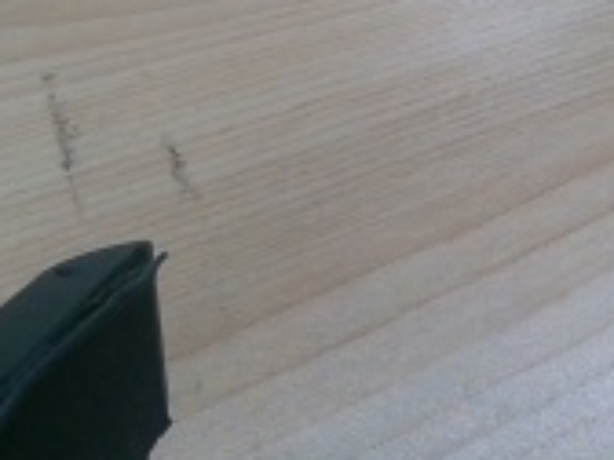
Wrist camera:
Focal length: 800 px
Depth of the point at 286,60 from the viewer? Answer: 184 millimetres
between the point at 122,370 and the point at 213,195 which is further from camera Answer: the point at 213,195
Depth to the point at 608,38, please. Answer: 178 millimetres
So how far away from us is the point at 429,34 in this picture? Answer: 184 millimetres
How far away does the point at 221,370 sit from the point where this was shot? Answer: 143 millimetres
What depth does the camera see the point at 224,257 at? Answer: 156 millimetres
Can you measure the point at 224,257 to the point at 213,195? Answer: 15 millimetres
Q: distance between the point at 122,370 and the point at 608,38? Answer: 141 millimetres
